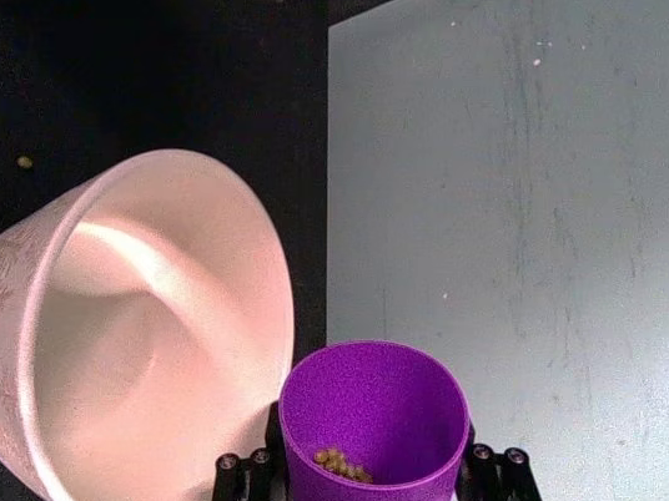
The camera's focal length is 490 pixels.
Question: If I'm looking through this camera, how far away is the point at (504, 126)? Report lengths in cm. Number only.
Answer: 68.8

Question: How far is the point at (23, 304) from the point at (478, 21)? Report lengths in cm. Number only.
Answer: 75.4

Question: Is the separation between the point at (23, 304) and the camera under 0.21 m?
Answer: Yes.

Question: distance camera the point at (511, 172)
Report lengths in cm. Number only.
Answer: 67.8

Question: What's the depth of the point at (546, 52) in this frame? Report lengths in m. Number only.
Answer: 0.676

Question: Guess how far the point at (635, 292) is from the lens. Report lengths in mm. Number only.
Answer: 602

